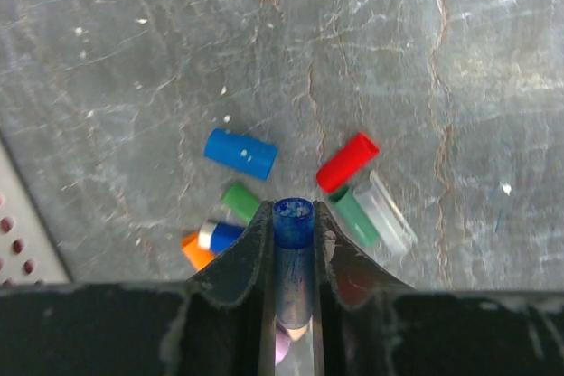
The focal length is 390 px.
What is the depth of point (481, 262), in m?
0.197
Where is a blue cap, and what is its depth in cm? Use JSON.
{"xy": [237, 151], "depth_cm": 17.7}
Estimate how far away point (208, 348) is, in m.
0.046
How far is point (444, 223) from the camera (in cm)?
19.0
